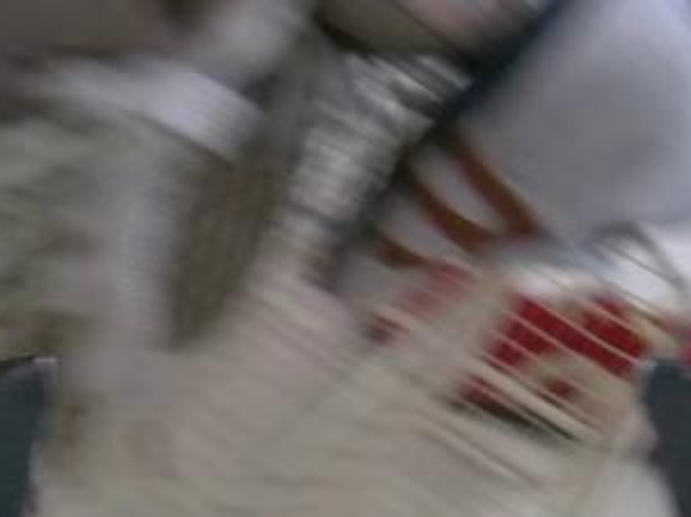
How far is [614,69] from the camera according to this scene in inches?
8.51

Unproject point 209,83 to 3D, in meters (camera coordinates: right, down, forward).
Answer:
(-0.028, -0.035, 0.184)

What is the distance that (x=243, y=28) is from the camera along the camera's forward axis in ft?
0.63

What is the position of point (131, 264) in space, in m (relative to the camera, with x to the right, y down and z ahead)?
(-0.050, 0.001, 0.207)

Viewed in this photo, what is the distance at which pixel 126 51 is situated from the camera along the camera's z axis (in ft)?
0.59

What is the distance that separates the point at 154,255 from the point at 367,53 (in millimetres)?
74

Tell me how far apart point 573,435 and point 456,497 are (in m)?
0.08

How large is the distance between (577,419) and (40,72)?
1.065 ft

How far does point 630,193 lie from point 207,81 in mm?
107

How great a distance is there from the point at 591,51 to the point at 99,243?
12.1 centimetres

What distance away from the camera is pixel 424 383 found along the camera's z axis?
436 millimetres

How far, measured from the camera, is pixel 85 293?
0.21 meters

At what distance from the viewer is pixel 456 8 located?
22.4cm

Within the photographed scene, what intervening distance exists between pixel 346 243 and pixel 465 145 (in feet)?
0.17

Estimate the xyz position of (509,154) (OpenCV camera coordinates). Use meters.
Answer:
(0.040, -0.025, 0.228)

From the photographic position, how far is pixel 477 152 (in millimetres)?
230

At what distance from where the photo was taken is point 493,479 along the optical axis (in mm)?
410

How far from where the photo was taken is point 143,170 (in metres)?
0.19
